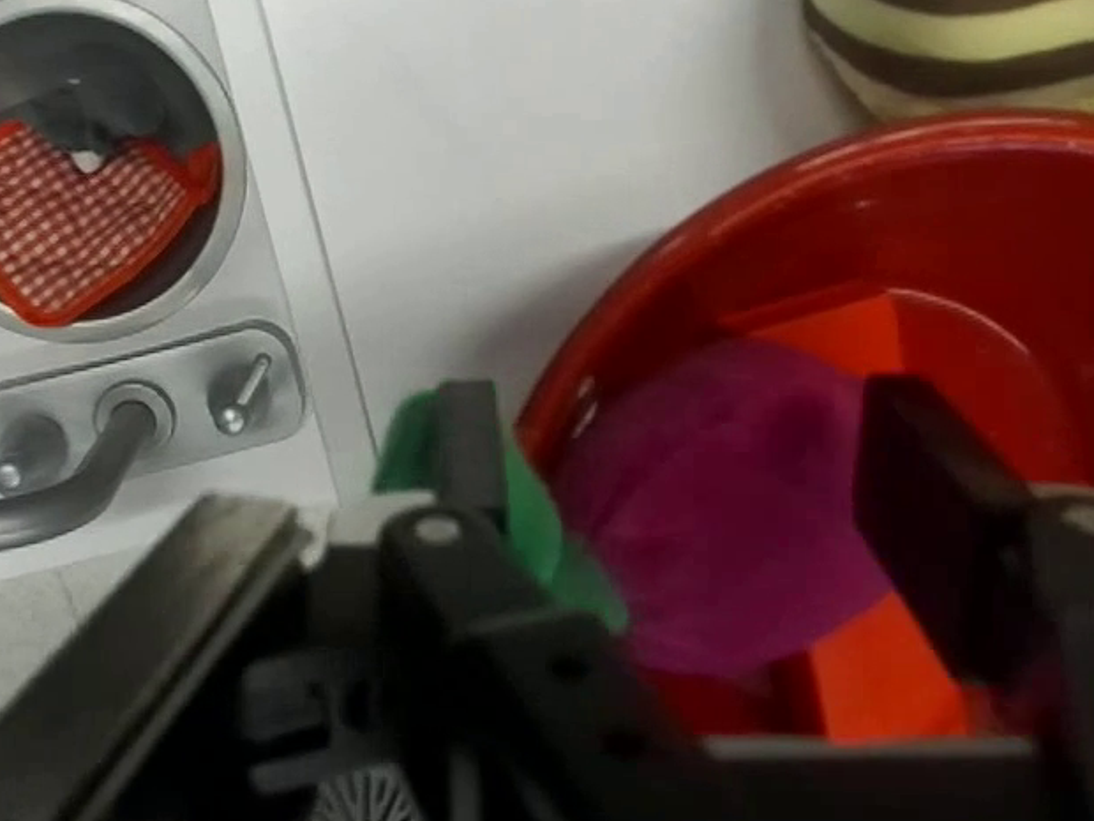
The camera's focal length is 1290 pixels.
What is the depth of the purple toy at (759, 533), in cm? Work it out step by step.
Real span: about 4.8 cm
Edges: (667, 367), (819, 640)
Span in the image = sqrt((819 - 667)^2 + (640 - 367)^2) = 312 px
Depth = focal length * real span / span in the image = 1290 * 4.8 / 312 = 19.8 cm
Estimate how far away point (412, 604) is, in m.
0.116
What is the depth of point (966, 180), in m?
0.197
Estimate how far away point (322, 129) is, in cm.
23.0
